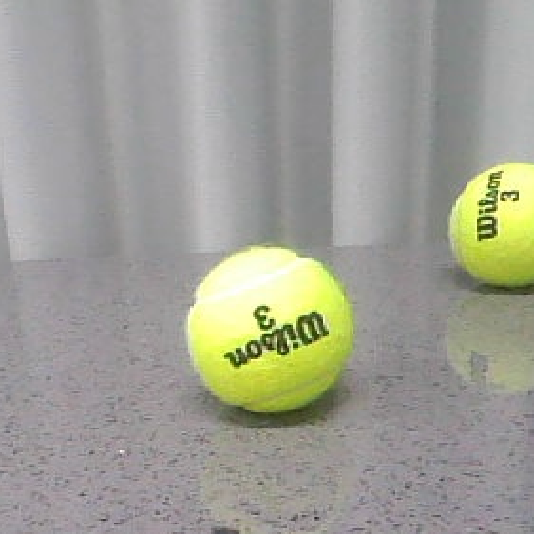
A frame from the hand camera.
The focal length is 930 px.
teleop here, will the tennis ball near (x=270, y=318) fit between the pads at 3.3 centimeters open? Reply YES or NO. NO
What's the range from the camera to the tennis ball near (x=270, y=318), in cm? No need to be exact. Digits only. 36
